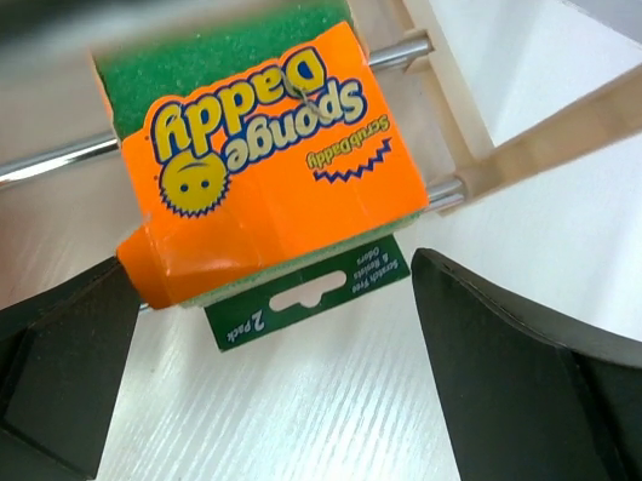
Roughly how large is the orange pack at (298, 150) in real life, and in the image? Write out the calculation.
Real span ≈ 6.8 cm
Opposite edges: (143, 215), (389, 113)
Apparent span = √((389 - 143)² + (215 - 113)²) = 266 px
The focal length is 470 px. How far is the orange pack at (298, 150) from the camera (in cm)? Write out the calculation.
Distance = focal length · real span / apparent span = 470 · 6.8 / 266 = 12.0 cm
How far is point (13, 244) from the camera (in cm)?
18.6
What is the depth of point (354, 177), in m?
0.119
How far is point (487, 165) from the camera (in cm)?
16.7
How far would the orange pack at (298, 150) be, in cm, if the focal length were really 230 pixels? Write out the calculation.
Distance = focal length · real span / apparent span = 230 · 6.8 / 266 = 5.9 cm
